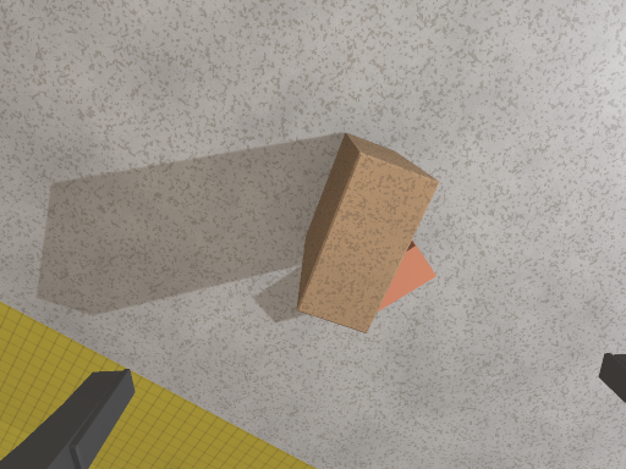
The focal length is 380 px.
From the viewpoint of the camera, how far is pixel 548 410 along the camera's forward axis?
28.2cm

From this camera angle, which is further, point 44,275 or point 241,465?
point 241,465

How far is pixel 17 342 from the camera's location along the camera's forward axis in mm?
1196

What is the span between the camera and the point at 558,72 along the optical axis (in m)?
0.207

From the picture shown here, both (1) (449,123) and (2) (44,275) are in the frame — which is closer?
(1) (449,123)

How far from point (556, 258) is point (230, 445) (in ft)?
4.457

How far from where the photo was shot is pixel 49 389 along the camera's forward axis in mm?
1253

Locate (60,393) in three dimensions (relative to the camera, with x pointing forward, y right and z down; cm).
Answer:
(125.9, -83.1, 52.5)

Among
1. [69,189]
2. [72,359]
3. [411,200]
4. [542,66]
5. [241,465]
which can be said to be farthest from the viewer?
[241,465]

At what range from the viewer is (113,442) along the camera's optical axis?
4.344ft

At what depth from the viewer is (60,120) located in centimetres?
22.2

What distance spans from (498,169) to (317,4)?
137 mm

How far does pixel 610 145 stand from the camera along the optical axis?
8.63 inches

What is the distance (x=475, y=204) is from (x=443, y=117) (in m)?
0.056

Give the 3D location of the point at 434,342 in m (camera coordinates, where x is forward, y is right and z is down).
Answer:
(0.265, 0.084, 0.075)

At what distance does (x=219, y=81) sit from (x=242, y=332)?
16.3cm

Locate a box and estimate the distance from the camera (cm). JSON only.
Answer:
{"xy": [361, 232], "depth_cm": 14.4}

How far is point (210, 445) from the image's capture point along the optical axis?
131.7 cm
